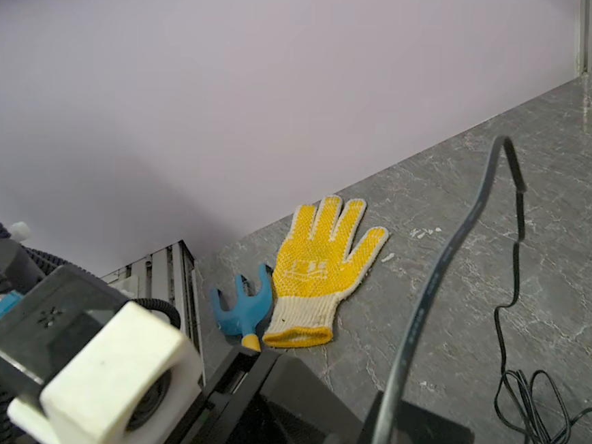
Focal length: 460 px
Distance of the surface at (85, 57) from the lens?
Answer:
about 55.7 centimetres
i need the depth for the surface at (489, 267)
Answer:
about 46.0 centimetres
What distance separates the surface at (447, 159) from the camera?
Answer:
about 62.7 centimetres
